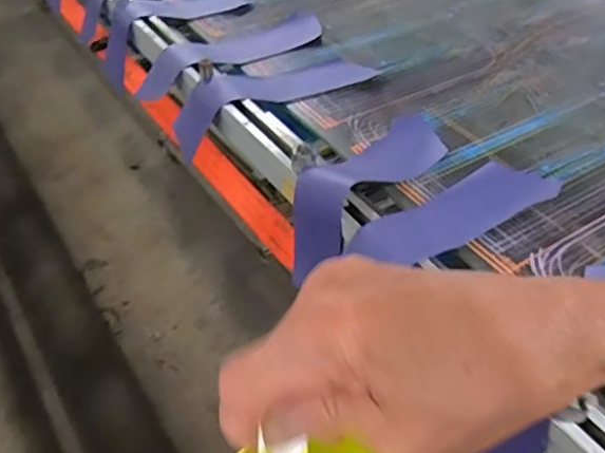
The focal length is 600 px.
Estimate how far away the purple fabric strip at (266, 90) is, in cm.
108.6
